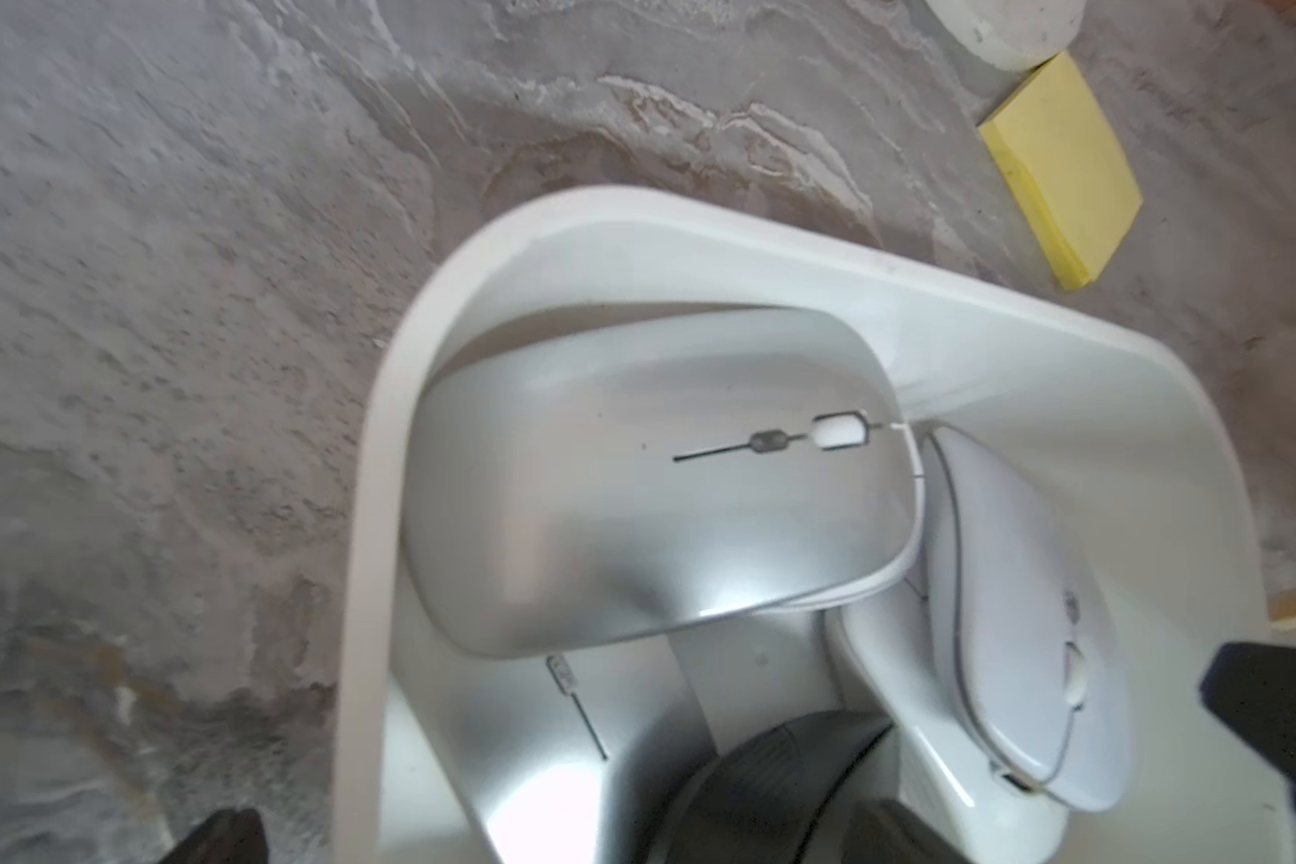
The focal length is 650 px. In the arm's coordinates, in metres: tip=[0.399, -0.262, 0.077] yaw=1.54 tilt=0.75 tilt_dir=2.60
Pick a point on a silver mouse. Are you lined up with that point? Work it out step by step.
Silver mouse: at (647, 490)
Where the gripper would land if it went straight down: (481, 762)
Offset right in the picture ≈ 0.028 m
Offset up in the picture ≈ 0.050 m
Picture right, in the arm's axes = (cos(yaw), sin(yaw)) = (cos(1.54), sin(1.54)) = (0.031, 1.000)
Picture up, in the arm's axes = (-sin(yaw), cos(yaw)) = (-1.000, 0.031)
Move = offset right × picture right + offset up × picture up = 0.028 × (0.031, 1.000) + 0.050 × (-1.000, 0.031) = (-0.049, 0.030) m
Goal = tip + move = (0.399, -0.262) + (-0.049, 0.030) = (0.350, -0.232) m
Length of the move = √((-0.049)² + 0.030²) = 0.057 m
Lined up (within 0.02 m)? 0.057 ≥ 0.02, so no
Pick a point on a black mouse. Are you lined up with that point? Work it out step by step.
Black mouse: at (747, 851)
Where the gripper would land if it went straight down: (481, 762)
Offset right in the picture ≈ 0.043 m
Offset up in the picture ≈ -0.014 m
Picture right, in the arm's axes = (cos(yaw), sin(yaw)) = (cos(1.54), sin(1.54)) = (0.031, 1.000)
Picture up, in the arm's axes = (-sin(yaw), cos(yaw)) = (-1.000, 0.031)
Move = offset right × picture right + offset up × picture up = 0.043 × (0.031, 1.000) + (-0.014) × (-1.000, 0.031) = (0.015, 0.043) m
Goal = tip + move = (0.399, -0.262) + (0.015, 0.043) = (0.414, -0.219) m
Length of the move = √(0.015² + 0.043²) = 0.046 m
Lined up (within 0.02 m)? 0.046 ≥ 0.02, so no
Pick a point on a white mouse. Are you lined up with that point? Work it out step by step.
White mouse: at (1016, 630)
Where the gripper would land if it went straight down: (481, 762)
Offset right in the picture ≈ 0.123 m
Offset up in the picture ≈ 0.021 m
Picture right, in the arm's axes = (cos(yaw), sin(yaw)) = (cos(1.54), sin(1.54)) = (0.031, 1.000)
Picture up, in the arm's axes = (-sin(yaw), cos(yaw)) = (-1.000, 0.031)
Move = offset right × picture right + offset up × picture up = 0.123 × (0.031, 1.000) + 0.021 × (-1.000, 0.031) = (-0.017, 0.124) m
Goal = tip + move = (0.399, -0.262) + (-0.017, 0.124) = (0.382, -0.138) m
Length of the move = √((-0.017)² + 0.124²) = 0.125 m
Lined up (within 0.02 m)? 0.125 ≥ 0.02, so no
